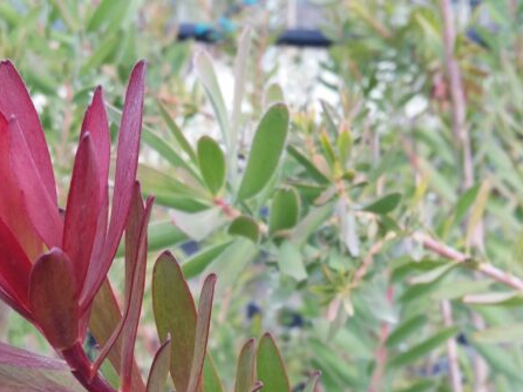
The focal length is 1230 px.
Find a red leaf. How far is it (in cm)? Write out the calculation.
Location: (122, 178)
Opposite edges: (85, 308), (143, 63)
Size in pixels = √((143 - 85)² + (308 - 63)²) = 252 px
Actual size ≈ 6.9 cm
Depth = focal length × actual size / size in pixels = 1230 × 6.9 / 252 = 33.7 cm
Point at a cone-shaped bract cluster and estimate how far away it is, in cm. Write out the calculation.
Location: (28, 204)
Opposite edges: (0, 66), (73, 343)
Size in pixels = √((73 - 0)² + (343 - 66)²) = 286 px
Actual size ≈ 7.8 cm
Depth = focal length × actual size / size in pixels = 1230 × 7.8 / 286 = 33.5 cm
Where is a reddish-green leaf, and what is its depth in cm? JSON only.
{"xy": [1, 377], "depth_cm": 35.5}
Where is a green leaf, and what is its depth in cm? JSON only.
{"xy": [177, 330], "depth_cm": 39.1}
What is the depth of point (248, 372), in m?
0.390
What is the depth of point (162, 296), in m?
0.389
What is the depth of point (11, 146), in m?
0.334
